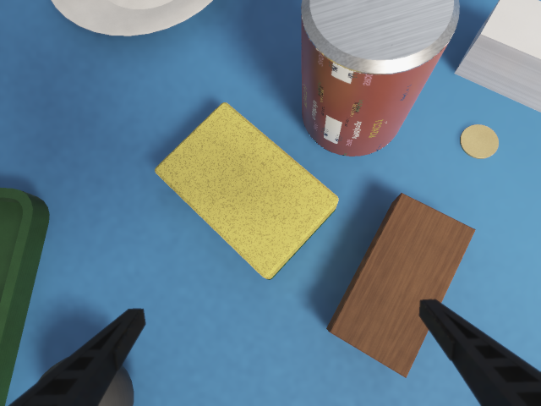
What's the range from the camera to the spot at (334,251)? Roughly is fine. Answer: I'd estimate 256 mm.
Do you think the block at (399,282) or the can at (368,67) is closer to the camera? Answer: The can, by the look of it.
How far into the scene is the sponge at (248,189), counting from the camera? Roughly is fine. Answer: Estimated at 243 mm.
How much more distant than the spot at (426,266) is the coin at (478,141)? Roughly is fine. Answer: Estimated 43 mm.
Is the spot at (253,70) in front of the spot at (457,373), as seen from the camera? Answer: No.
